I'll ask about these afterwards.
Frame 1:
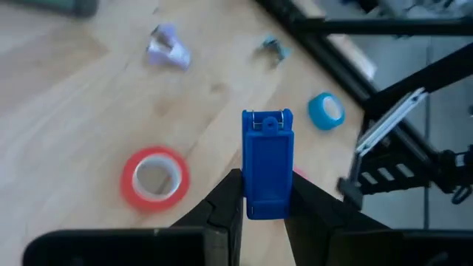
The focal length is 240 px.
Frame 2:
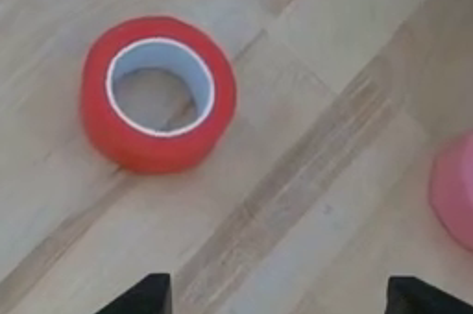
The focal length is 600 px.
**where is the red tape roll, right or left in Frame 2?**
left

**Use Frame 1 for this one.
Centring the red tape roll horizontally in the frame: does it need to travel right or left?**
right

